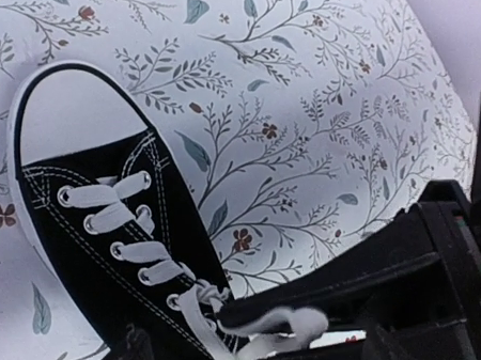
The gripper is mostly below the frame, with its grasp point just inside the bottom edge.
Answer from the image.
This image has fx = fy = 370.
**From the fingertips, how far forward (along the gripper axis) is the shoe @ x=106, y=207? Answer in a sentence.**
It's 2.6 inches.

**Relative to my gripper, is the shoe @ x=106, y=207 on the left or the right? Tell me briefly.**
left

